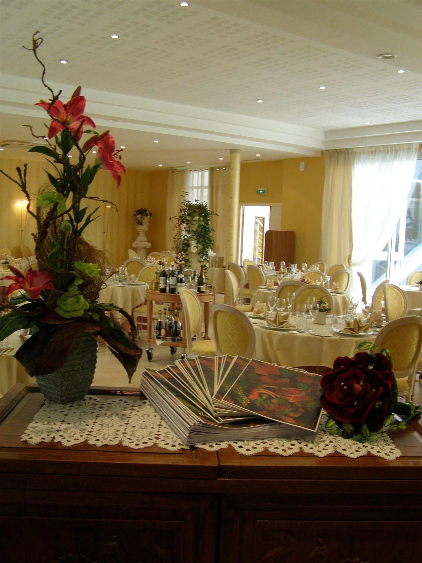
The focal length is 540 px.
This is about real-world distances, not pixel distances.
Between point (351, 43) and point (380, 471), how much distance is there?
203 inches

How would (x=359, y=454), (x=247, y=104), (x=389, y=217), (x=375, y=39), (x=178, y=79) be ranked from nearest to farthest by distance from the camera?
(x=359, y=454), (x=375, y=39), (x=178, y=79), (x=247, y=104), (x=389, y=217)

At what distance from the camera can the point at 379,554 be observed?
3.51 feet

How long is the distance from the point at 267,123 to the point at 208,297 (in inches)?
214

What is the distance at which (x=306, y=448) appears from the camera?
1130 mm

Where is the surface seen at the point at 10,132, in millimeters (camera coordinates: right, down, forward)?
(-4043, -2997, 10938)

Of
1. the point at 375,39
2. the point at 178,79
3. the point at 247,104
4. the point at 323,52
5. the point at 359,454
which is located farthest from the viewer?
the point at 247,104

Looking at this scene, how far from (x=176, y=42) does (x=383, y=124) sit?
18.7 feet

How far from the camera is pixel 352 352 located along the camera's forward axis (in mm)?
4359

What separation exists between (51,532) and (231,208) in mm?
10853

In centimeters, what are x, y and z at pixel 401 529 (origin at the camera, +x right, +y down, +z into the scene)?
(38, 49, 108)

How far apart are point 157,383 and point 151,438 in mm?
229

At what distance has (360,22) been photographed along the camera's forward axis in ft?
15.7

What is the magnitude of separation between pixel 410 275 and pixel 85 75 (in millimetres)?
6388

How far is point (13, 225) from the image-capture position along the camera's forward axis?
1513 centimetres

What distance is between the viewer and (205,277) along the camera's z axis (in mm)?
7727

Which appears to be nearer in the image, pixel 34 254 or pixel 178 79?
pixel 34 254

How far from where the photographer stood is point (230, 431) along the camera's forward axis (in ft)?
3.70

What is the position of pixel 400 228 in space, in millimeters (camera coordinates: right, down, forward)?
(3918, -1089, 11211)

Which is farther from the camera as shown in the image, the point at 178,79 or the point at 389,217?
the point at 389,217

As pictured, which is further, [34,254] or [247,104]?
[247,104]

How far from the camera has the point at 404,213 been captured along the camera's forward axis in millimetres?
11062

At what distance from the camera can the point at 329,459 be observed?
1089mm
